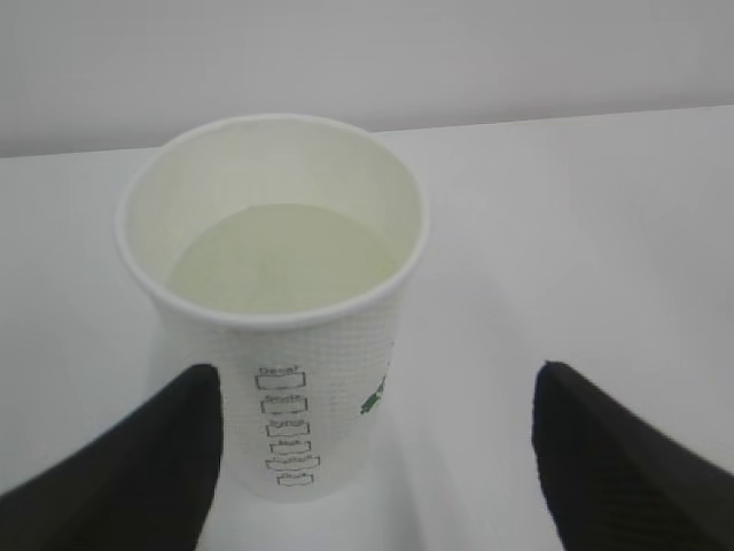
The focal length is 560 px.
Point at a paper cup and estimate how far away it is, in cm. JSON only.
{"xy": [302, 373], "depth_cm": 13.5}
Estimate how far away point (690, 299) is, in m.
0.277
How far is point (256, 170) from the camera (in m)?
0.176
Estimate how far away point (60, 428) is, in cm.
21.9
